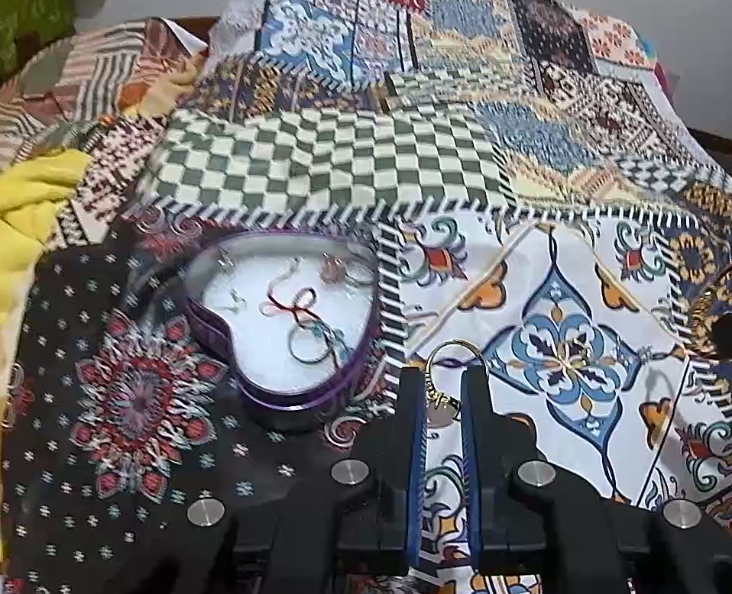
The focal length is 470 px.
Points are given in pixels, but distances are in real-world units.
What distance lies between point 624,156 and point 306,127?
0.359 meters

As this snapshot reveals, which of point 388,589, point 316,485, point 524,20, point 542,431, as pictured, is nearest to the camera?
point 316,485

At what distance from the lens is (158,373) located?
227 millimetres

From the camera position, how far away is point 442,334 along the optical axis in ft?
0.821

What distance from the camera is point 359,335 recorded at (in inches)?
8.34

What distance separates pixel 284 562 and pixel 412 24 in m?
0.701

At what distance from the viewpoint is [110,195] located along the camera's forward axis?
29.9 centimetres

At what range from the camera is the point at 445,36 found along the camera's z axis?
58.8 cm

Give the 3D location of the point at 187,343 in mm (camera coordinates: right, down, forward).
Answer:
(-97, 26, 240)

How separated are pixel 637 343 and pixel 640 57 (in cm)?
68.9

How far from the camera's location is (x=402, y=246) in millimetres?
281

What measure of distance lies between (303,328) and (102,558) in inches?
6.31

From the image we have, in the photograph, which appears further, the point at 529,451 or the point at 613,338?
the point at 613,338

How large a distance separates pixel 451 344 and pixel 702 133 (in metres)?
2.103

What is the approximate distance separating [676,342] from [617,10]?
1.556 meters

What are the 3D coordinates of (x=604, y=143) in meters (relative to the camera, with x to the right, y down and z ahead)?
(0.298, -0.195, 0.516)

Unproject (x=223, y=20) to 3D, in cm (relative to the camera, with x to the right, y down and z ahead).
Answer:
(-21.4, -37.2, 55.1)

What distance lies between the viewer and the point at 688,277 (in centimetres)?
27.9

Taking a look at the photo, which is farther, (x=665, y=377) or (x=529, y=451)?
(x=665, y=377)

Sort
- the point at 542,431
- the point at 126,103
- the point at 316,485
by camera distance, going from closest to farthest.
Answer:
the point at 316,485 → the point at 542,431 → the point at 126,103

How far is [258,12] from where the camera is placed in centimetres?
52.6

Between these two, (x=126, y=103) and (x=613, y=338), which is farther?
(x=126, y=103)

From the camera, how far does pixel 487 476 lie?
80mm
